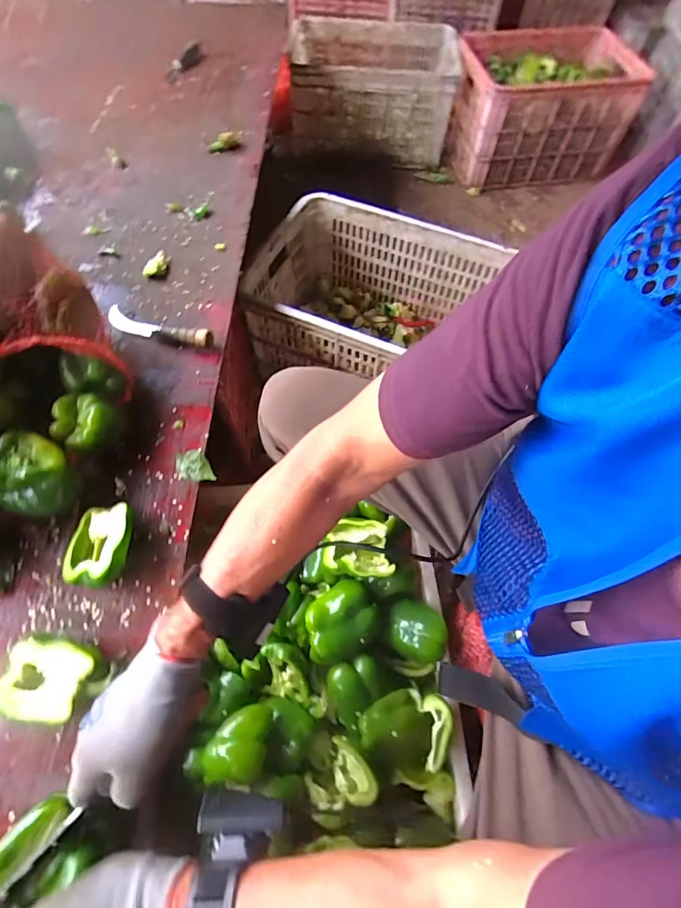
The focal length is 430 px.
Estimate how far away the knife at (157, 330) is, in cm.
65.5
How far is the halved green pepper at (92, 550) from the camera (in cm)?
49.7
